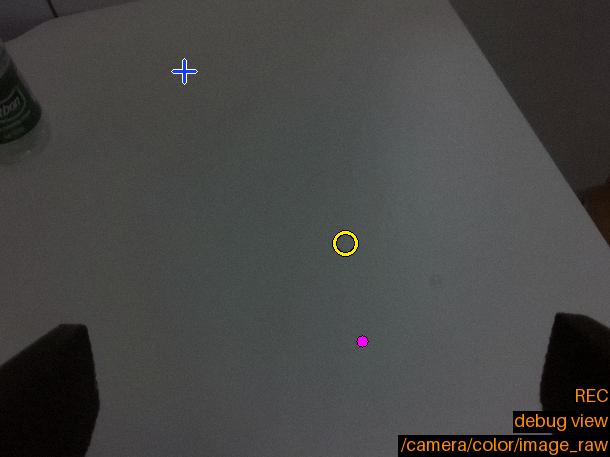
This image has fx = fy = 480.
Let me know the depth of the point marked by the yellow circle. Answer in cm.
34.1
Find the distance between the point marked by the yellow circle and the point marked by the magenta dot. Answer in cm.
7.3
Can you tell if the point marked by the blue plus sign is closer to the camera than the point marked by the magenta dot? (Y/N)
N
